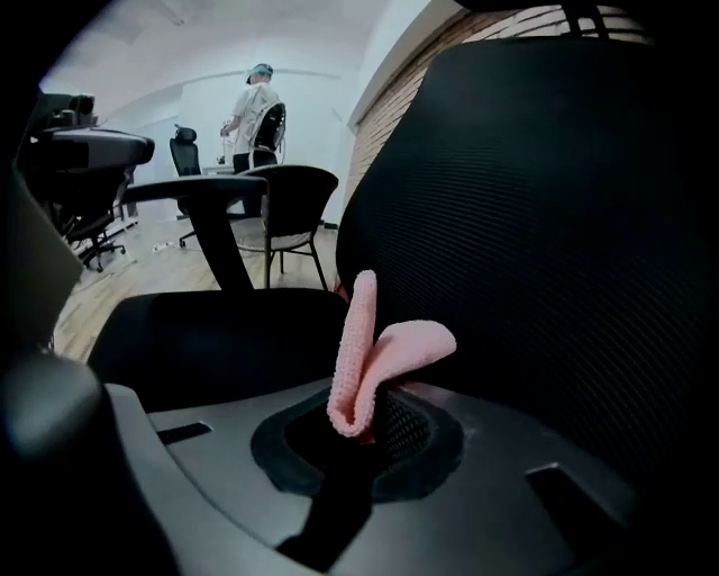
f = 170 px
Do you think the surface at (x=349, y=170) or the seat at (x=215, y=332) is closer to the camera? Answer: the seat at (x=215, y=332)
200 mm — is the surface at (x=370, y=304) closer than that to the camera? Answer: yes
Find the distance between the seat at (x=215, y=332) and the surface at (x=234, y=342). Measure in millimetres. Answer: 34 mm
